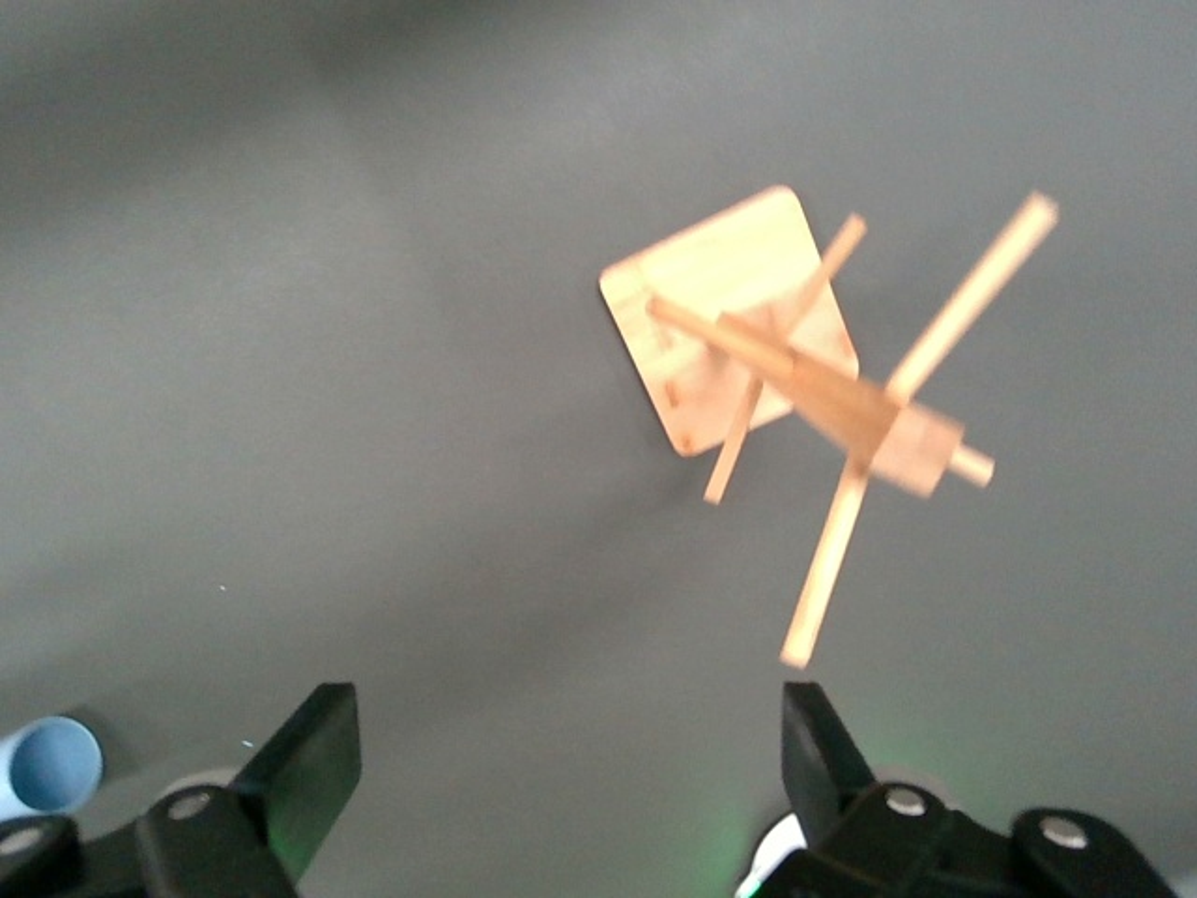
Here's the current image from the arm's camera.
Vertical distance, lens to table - 0.573 metres.
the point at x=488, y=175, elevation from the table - 0.000 metres.
